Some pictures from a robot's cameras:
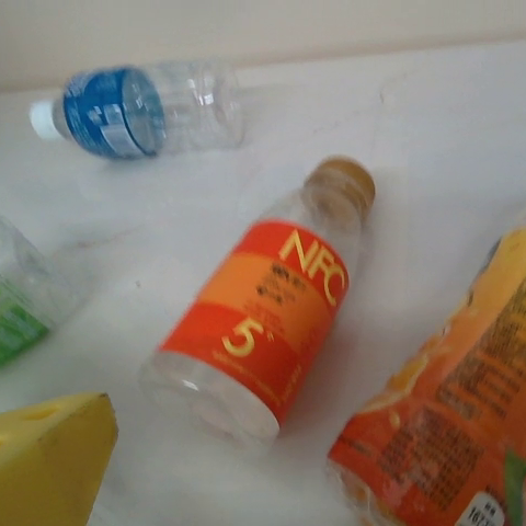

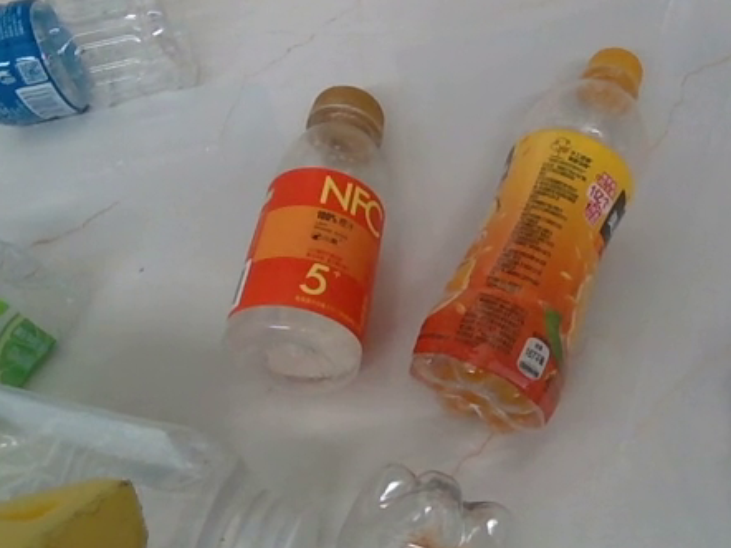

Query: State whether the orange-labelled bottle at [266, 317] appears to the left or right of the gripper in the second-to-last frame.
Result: left
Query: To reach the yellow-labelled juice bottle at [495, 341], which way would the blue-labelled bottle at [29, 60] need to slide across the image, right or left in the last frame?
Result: right
